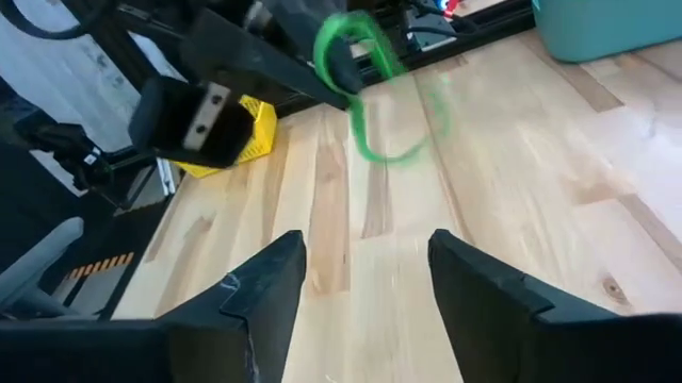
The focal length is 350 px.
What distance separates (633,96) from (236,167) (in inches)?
18.01

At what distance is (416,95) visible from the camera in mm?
449

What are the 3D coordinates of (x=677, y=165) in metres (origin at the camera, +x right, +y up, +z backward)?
(0.244, 0.017, -0.248)

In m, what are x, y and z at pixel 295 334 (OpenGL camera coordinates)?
(-0.034, -0.115, -0.272)

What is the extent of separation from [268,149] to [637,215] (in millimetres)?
398

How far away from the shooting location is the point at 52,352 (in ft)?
0.111

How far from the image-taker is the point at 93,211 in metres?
2.191

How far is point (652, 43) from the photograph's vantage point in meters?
0.338

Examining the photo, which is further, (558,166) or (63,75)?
(63,75)

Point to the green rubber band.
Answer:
(362, 84)

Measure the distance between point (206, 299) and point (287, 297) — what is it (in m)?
0.024

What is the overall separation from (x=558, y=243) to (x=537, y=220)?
0.077 feet

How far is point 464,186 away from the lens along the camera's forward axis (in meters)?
0.311

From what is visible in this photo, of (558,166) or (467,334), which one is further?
(558,166)

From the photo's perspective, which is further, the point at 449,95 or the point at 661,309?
the point at 449,95

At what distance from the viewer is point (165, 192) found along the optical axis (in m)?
0.521

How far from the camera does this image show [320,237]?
0.336m

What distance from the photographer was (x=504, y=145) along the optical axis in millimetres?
328
